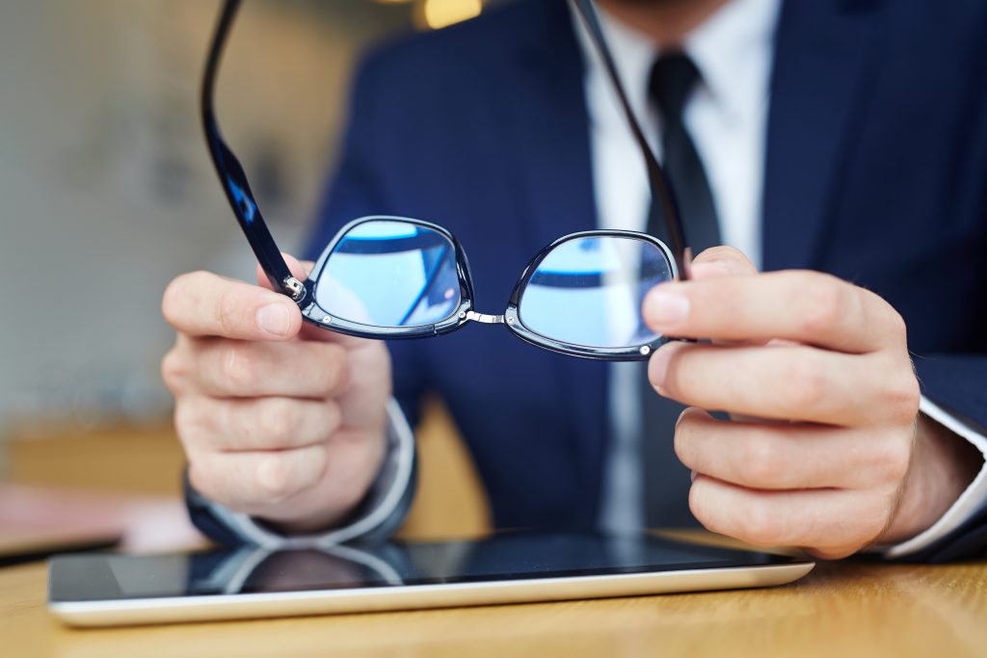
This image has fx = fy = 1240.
1. Is the tablet set back farther from the camera than the dark necktie? (yes/no)
no
2. Find the distance between the eyeglass lens at [593, 291] and the camera. (in inches) Leave out the unit.
17
3. What distance separates the black eyeglass frame at [466, 298] from the camera? (in inches) Leave out the unit.
17
